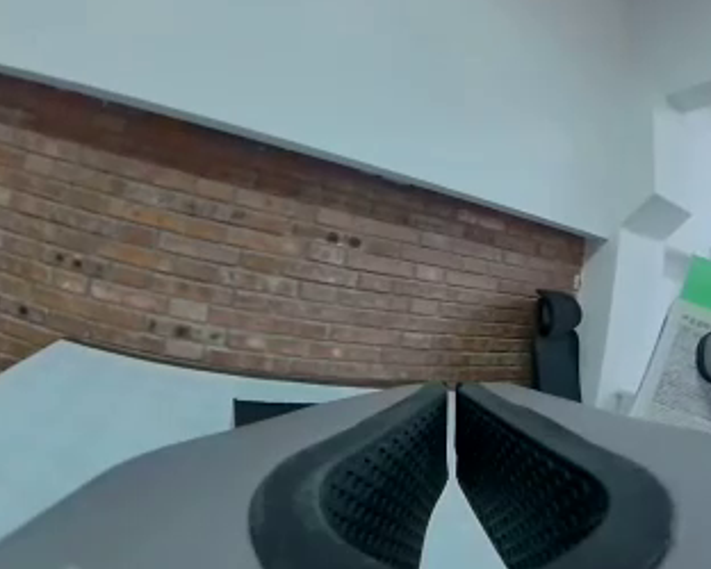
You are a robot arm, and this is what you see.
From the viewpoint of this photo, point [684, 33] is 83.1 cm away.
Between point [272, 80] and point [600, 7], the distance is 168.7 cm.
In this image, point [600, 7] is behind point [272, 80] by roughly 24.9 cm.
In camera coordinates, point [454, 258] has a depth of 117.1 cm.
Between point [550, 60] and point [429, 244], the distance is 91.6 cm.
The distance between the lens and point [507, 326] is 125.6 cm.
